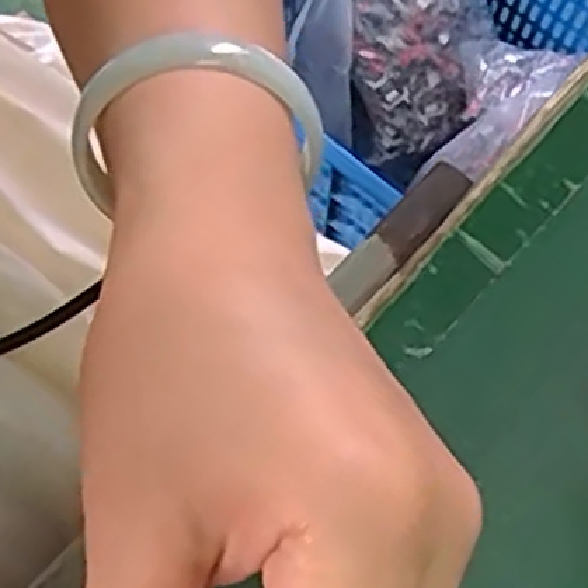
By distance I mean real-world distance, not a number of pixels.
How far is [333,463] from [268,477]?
0.42 inches

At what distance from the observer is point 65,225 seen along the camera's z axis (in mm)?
435

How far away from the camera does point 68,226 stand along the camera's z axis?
436mm

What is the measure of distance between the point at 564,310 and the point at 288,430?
0.096 meters

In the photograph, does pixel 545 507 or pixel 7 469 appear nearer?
pixel 545 507

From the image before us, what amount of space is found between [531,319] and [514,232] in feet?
0.070

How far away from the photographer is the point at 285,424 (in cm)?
15.7

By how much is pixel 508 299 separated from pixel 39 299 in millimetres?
223

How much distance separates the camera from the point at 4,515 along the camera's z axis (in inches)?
16.36

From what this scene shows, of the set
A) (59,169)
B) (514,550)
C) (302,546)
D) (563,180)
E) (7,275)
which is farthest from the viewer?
(59,169)

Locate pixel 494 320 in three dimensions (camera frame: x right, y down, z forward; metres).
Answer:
(0.046, 0.006, 0.226)

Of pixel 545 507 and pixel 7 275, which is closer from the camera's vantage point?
pixel 545 507

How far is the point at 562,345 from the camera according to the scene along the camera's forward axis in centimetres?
22.4

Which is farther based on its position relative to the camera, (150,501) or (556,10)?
(556,10)

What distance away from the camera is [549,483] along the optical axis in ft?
0.712

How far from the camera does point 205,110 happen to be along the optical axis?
8.35 inches

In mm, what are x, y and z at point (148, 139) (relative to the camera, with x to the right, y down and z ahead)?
(-30, -32, 203)

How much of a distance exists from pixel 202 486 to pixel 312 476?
19 millimetres

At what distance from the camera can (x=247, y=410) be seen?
16.0 centimetres

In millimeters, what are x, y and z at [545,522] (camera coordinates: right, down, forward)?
(55, 50, 215)

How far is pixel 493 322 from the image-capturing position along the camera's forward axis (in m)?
0.226

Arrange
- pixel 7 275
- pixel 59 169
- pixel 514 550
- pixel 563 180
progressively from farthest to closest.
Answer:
pixel 59 169, pixel 7 275, pixel 563 180, pixel 514 550
